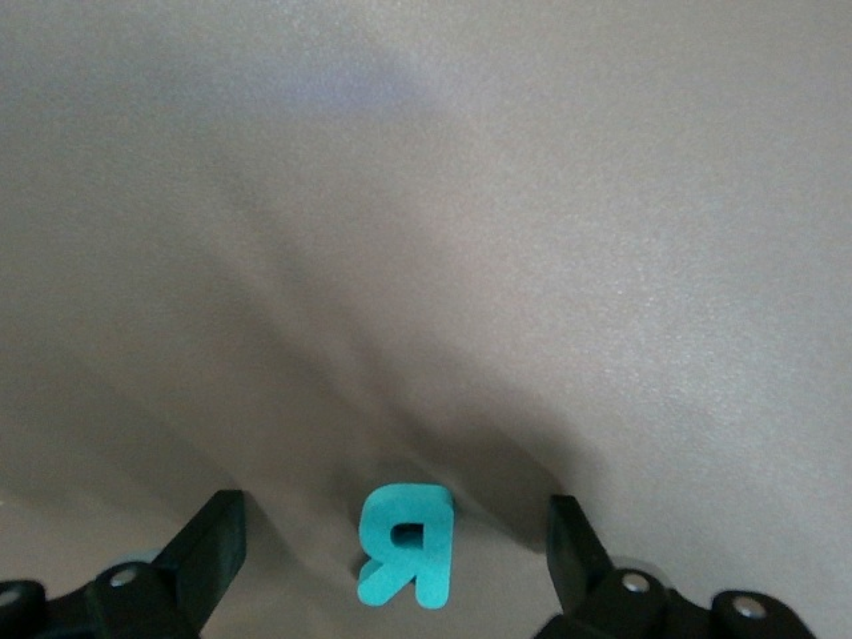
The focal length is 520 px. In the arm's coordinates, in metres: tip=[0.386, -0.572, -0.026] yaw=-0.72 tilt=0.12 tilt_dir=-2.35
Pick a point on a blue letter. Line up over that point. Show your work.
Blue letter: at (406, 518)
Spot straight below the gripper: (397, 520)
Offset right in the image ~ 0.005 m
Offset up in the image ~ 0.016 m
Image right, in the arm's axes = (cos(yaw), sin(yaw)) = (cos(-0.72), sin(-0.72)) = (0.752, -0.659)
Image up, in the arm's axes = (-sin(yaw), cos(yaw)) = (0.659, 0.752)
Move = offset right * image right + offset up * image up = 0.005 * (0.752, -0.659) + 0.016 * (0.659, 0.752) = (0.014, 0.009) m
Goal = tip + move = (0.386, -0.572) + (0.014, 0.009) = (0.400, -0.563) m
Length of the move = sqrt(0.014**2 + 0.009**2) = 0.017 m
Lined up to begin with (within 0.02 m)? 0.017 < 0.02, so yes
